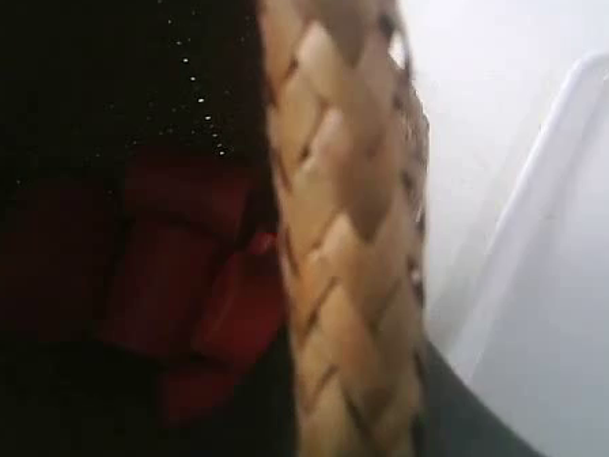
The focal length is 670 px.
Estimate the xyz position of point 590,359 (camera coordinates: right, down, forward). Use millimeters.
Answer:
(142, 65, 331)

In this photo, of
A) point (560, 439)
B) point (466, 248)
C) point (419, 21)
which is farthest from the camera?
point (419, 21)

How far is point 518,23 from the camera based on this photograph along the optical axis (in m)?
0.406

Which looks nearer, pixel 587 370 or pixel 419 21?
pixel 587 370

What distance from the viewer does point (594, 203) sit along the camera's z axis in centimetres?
35.8

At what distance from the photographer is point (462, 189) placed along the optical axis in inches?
14.72

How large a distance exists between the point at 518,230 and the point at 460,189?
0.129 ft

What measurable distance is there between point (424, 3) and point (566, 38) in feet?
0.299

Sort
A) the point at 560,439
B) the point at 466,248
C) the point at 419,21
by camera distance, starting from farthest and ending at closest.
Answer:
the point at 419,21 > the point at 466,248 > the point at 560,439

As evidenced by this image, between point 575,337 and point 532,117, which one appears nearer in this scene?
point 575,337

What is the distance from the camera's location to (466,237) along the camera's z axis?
36.4 cm

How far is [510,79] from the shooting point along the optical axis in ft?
1.291

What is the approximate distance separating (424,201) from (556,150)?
0.081 meters

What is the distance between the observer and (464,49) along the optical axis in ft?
1.333

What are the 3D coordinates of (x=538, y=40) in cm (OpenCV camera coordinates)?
(14.4, -11.6, 40.0)

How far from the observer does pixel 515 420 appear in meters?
0.327

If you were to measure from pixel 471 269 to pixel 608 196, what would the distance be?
86 mm

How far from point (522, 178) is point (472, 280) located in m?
0.066

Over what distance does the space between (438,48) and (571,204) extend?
0.128 m

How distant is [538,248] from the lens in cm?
35.5

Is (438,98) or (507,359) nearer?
(507,359)

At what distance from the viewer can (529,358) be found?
1.103ft

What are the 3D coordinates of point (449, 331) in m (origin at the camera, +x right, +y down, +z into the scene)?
(0.075, 0.053, 0.348)
